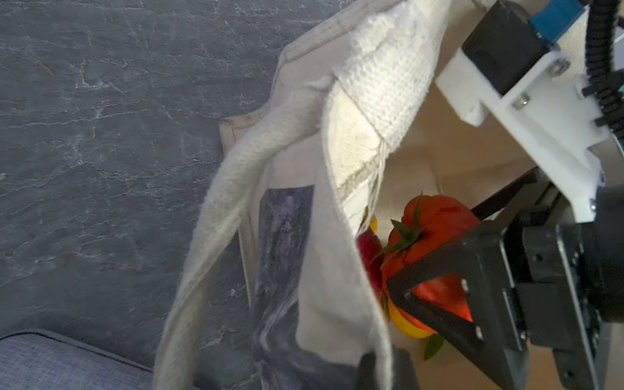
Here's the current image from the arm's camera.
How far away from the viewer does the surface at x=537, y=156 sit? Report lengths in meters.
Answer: 0.121
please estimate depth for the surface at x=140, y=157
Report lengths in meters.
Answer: 0.340
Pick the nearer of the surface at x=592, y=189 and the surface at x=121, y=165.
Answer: surface at x=592, y=189
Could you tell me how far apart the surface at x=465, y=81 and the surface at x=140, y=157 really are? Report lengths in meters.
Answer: 0.300
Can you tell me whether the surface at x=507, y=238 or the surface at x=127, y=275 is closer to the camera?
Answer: surface at x=507, y=238
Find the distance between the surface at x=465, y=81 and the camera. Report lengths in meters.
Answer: 0.134
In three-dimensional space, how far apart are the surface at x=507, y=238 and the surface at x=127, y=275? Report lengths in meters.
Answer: 0.291
